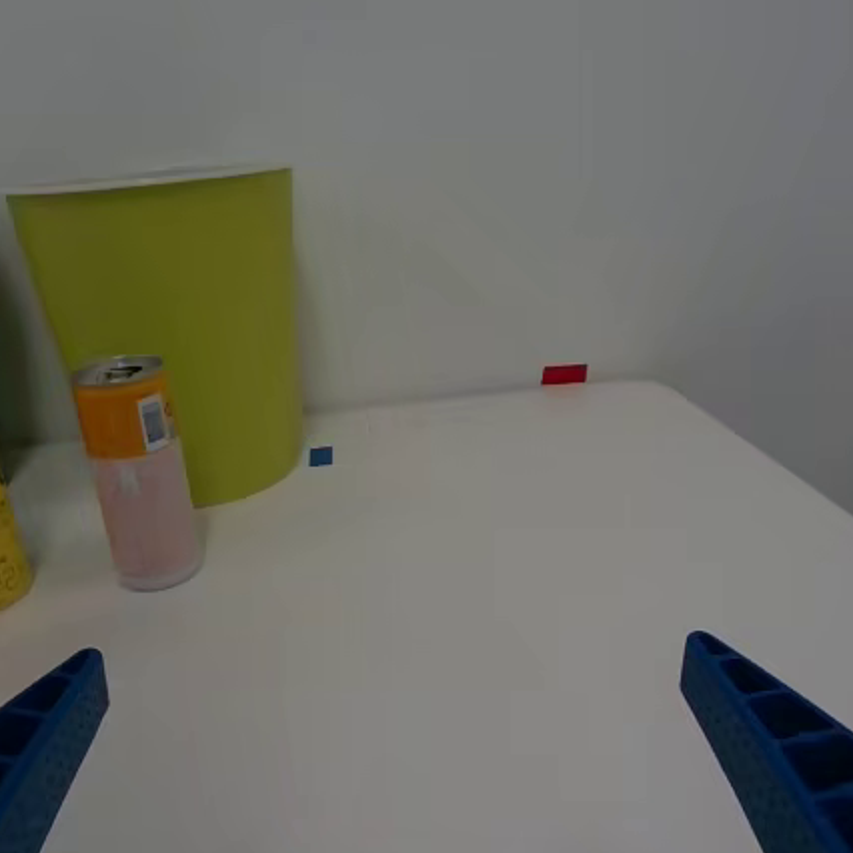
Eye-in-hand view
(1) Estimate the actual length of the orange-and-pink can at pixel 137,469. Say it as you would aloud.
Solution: fourteen centimetres
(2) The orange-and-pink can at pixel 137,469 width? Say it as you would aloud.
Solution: five centimetres
